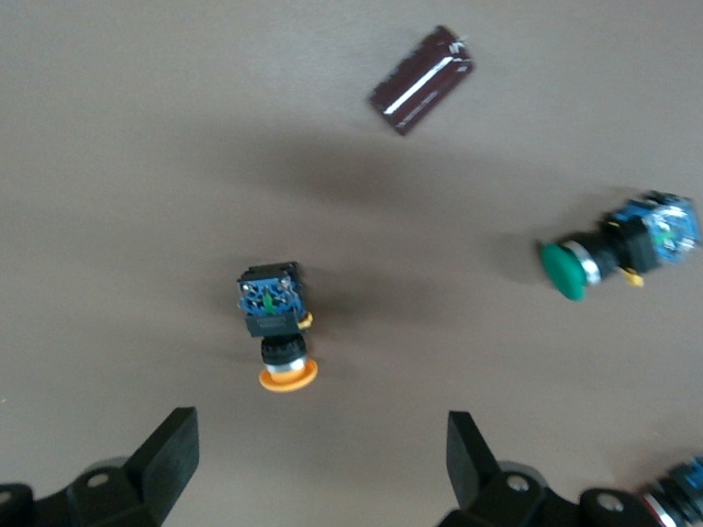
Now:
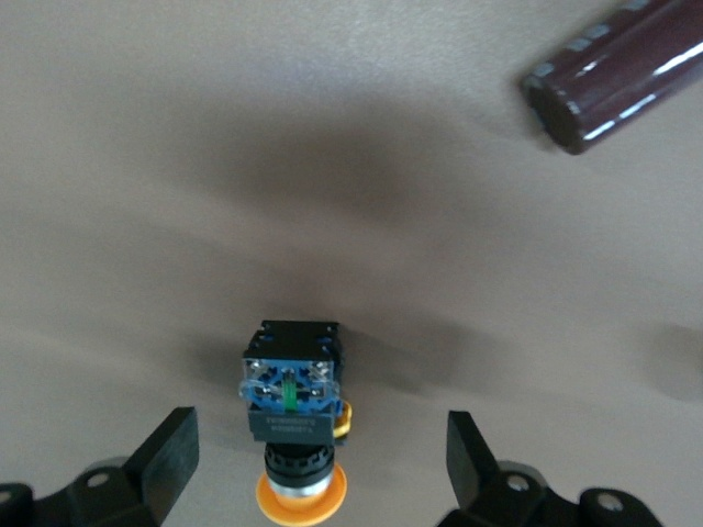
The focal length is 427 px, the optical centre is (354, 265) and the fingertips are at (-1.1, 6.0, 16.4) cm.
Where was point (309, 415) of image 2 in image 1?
[281, 314]
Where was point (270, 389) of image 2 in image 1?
[256, 301]
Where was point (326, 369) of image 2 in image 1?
[287, 283]
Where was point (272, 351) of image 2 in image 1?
[254, 277]
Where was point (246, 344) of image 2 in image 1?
[238, 277]
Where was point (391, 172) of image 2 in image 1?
[313, 161]
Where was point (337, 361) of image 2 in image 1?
[295, 281]
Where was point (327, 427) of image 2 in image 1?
[293, 321]
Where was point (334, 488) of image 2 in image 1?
[307, 368]
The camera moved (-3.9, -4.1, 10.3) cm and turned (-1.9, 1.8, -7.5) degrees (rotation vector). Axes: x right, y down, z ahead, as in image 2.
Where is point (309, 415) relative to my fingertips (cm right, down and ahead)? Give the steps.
Same point in image 1: (281, 314)
Lens distortion: small
Without the rotation = (281, 314) rotated by (1.9, -1.8, 7.5) degrees = (263, 289)
Parallax in y = 289 - 415 = -126 px
Pixels from centre = 289 - 265 = 24 px
Depth = (focal length * move down - pixels from centre * move ahead) / parallax = (427 * (-4.1) - 24 * 10.3) / (-126) = (-1750.7 - 247.2) / (-126) = -1997.9 / (-126) = 15.9 cm
Right of the camera = (x - centre x) * depth / focal length = (309 - 354) * 15.9 / 427 = -1.7 cm
Down from the camera = (y - centre y) * depth / focal length = (415 - 265) * 15.9 / 427 = 5.6 cm
From the fingertips = (right, down, depth) - fingertips = (-1.7, 5.6, 15.9) - (-1.1, 6.0, 16.4) = (-0.6, -0.4, -0.5) cm
Between the fingers? yes
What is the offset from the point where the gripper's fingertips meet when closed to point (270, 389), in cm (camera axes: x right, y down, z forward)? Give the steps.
Same point in image 1: (256, 301)
Lens distortion: small
Without the rotation = (256, 301) rotated by (1.9, -1.8, 7.5) degrees = (239, 273)
Parallax in y = 273 - 389 = -116 px
Pixels from centre = 273 - 265 = 8 px
Depth = (focal length * move down - pixels from centre * move ahead) / parallax = (427 * (-4.1) - 8 * 10.3) / (-116) = (-1750.7 - 82.4) / (-116) = -1833.1 / (-116) = 15.8 cm
Right of the camera = (x - centre x) * depth / focal length = (270 - 354) * 15.8 / 427 = -3.1 cm
Down from the camera = (y - centre y) * depth / focal length = (389 - 265) * 15.8 / 427 = 4.6 cm
From the fingertips = (right, down, depth) - fingertips = (-3.1, 4.6, 15.8) - (-1.1, 6.0, 16.4) = (-2.0, -1.4, -0.6) cm
Between the fingers? maybe
